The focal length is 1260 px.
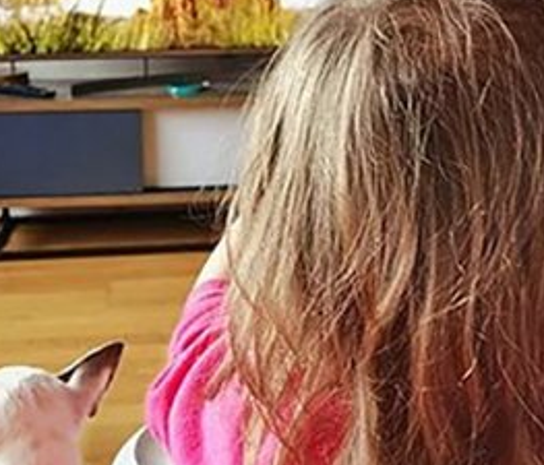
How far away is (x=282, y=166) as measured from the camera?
764 mm

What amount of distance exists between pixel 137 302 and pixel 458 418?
2155 mm

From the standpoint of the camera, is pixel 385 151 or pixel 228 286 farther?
pixel 228 286

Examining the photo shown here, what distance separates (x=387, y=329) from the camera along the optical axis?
75 centimetres

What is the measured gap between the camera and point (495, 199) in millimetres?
724

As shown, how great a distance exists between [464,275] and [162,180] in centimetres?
257

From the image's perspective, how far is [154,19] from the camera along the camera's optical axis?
3.27 meters

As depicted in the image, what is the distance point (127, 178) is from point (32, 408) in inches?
83.4

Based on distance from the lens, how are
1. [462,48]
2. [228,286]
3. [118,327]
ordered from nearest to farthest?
[462,48]
[228,286]
[118,327]

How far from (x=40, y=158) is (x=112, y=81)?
32 centimetres

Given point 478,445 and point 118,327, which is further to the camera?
point 118,327

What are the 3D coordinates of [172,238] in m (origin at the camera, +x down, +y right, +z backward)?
(0.01, -0.25, -3.32)

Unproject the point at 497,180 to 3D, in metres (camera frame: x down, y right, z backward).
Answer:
(-0.03, 0.13, -0.72)

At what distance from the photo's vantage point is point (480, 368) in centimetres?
74

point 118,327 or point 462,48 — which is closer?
point 462,48

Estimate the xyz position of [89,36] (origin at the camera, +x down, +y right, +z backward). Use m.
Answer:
(-0.51, -0.47, -3.28)

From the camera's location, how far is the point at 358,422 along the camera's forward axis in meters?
0.75

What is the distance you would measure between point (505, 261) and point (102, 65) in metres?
2.91

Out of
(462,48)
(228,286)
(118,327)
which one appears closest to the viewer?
(462,48)

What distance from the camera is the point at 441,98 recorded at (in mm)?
714

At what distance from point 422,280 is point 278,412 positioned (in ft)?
0.40

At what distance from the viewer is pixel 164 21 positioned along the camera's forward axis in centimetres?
327

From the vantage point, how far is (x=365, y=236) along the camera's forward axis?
0.74 metres
